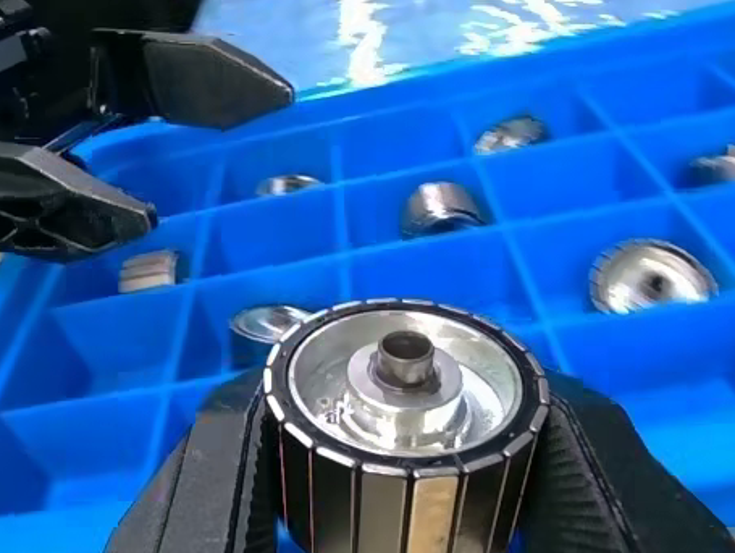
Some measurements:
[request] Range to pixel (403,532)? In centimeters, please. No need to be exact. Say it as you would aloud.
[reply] eight centimetres
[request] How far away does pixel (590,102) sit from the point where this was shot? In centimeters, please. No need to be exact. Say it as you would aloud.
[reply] twenty-eight centimetres
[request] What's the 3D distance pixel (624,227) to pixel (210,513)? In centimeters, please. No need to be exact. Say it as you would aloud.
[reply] nineteen centimetres
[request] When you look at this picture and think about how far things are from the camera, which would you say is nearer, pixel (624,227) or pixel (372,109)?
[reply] pixel (624,227)
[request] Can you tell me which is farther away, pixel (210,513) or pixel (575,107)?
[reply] pixel (575,107)
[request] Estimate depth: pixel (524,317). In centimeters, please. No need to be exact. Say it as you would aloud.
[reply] twenty-one centimetres
